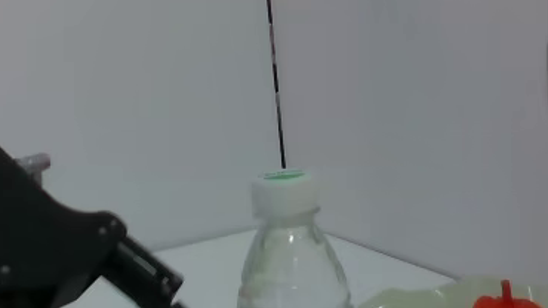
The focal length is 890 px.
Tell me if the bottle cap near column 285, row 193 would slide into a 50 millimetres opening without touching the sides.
Yes.
